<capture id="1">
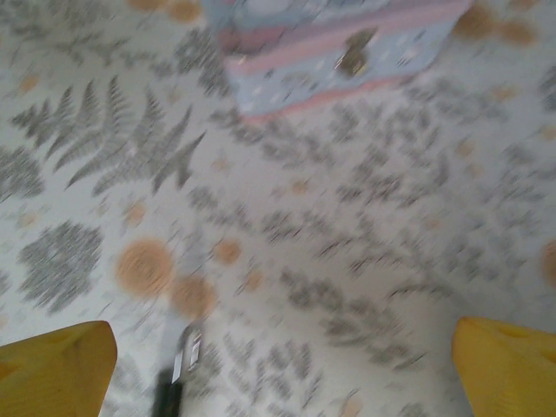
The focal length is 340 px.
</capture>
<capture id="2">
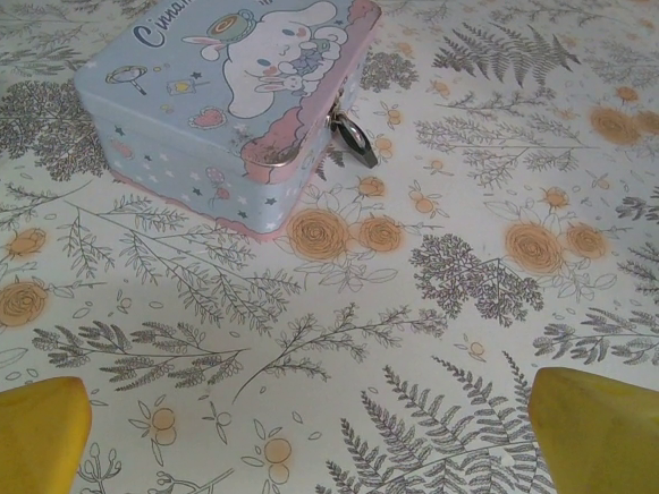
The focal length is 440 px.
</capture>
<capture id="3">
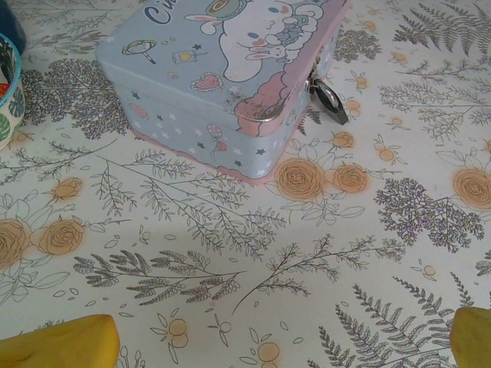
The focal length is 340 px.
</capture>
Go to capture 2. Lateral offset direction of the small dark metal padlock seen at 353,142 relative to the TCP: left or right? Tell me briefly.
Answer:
Right, I think.
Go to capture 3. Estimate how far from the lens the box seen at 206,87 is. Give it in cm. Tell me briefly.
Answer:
The camera is 20.4 cm from the box seen at 206,87.
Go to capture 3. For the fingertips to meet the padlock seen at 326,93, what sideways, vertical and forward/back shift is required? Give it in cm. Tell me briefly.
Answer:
3.6 cm right, 3.7 cm up and 20.4 cm forward from the fingertips.
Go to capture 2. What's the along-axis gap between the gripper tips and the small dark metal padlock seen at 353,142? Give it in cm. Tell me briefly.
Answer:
22.4 cm in the pointing direction.
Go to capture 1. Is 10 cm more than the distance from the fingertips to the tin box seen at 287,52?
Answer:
No.
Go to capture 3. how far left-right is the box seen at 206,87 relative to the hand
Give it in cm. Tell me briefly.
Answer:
Estimate: 4.6 cm left.
